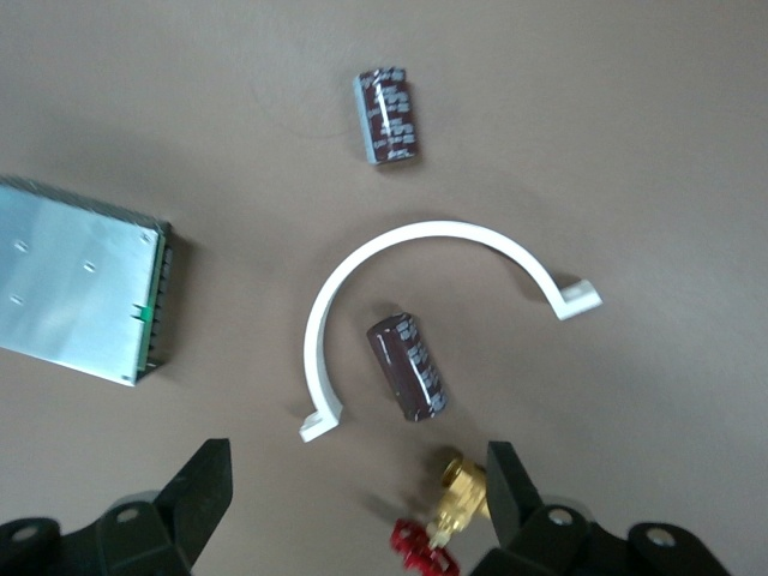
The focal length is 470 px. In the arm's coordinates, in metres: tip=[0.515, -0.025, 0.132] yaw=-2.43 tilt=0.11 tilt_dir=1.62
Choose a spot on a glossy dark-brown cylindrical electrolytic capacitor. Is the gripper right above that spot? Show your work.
Glossy dark-brown cylindrical electrolytic capacitor: pixel (396, 341)
Spot straight below the gripper: (383, 364)
Gap right in the image ≈ 0.007 m
Gap up in the image ≈ 0.015 m
Image right, in the arm's axes = (cos(yaw), sin(yaw)) = (cos(-2.43), sin(-2.43)) = (-0.757, -0.653)
Image up, in the arm's axes = (-sin(yaw), cos(yaw)) = (0.653, -0.757)
Move = gap right × image right + gap up × image up = 0.007 × (-0.757, -0.653) + 0.015 × (0.653, -0.757) = (0.004, -0.016) m
New position = tip + move = (0.515, -0.025) + (0.004, -0.016) = (0.519, -0.041) m
Length of the move = √(0.004² + (-0.016)²) = 0.016 m
Lined up (within 0.02 m)? 0.016 < 0.02, so yes
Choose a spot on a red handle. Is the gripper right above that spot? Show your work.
Red handle: pixel (409, 540)
Spot straight below the gripper: (383, 364)
Gap right in the image ≈ 0.014 m
Gap up in the image ≈ -0.120 m
Image right, in the arm's axes = (cos(yaw), sin(yaw)) = (cos(-2.43), sin(-2.43)) = (-0.757, -0.653)
Image up, in the arm's axes = (-sin(yaw), cos(yaw)) = (0.653, -0.757)
Move = gap right × image right + gap up × image up = 0.014 × (-0.757, -0.653) + (-0.120) × (0.653, -0.757) = (-0.089, 0.082) m
New position = tip + move = (0.515, -0.025) + (-0.089, 0.082) = (0.426, 0.057) m
Length of the move = √((-0.089)² + 0.082²) = 0.121 m
Lined up (within 0.02 m)? 0.121 ≥ 0.02, so no
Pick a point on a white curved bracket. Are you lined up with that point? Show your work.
White curved bracket: pixel (571, 300)
Spot straight below the gripper: (383, 364)
Gap right in the image ≈ 0.106 m
Gap up in the image ≈ 0.038 m
Image right, in the arm's axes = (cos(yaw), sin(yaw)) = (cos(-2.43), sin(-2.43)) = (-0.757, -0.653)
Image up, in the arm's axes = (-sin(yaw), cos(yaw)) = (0.653, -0.757)
Move = gap right × image right + gap up × image up = 0.106 × (-0.757, -0.653) + 0.038 × (0.653, -0.757) = (-0.055, -0.098) m
New position = tip + move = (0.515, -0.025) + (-0.055, -0.098) = (0.460, -0.123) m
Length of the move = √((-0.055)² + (-0.098)²) = 0.112 m
Lined up (within 0.02 m)? 0.112 ≥ 0.02, so no
